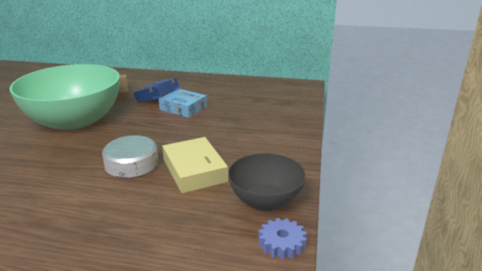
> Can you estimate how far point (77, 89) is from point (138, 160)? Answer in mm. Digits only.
341
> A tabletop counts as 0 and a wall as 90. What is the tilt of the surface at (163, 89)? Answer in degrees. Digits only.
68
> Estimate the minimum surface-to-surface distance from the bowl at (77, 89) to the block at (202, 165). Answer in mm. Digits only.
163
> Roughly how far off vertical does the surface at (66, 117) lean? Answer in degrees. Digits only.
26
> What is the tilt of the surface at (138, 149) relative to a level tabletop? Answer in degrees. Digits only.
0
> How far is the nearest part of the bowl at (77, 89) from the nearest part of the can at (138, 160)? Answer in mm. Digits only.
98
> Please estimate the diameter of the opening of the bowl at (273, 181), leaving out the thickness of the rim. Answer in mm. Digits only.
105
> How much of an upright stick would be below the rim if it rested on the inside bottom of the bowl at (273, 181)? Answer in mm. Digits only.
41
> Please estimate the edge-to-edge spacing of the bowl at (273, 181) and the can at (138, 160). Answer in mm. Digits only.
136
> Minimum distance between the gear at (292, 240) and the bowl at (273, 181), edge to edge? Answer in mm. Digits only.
17
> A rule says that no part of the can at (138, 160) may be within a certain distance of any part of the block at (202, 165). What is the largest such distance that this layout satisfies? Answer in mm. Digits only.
9
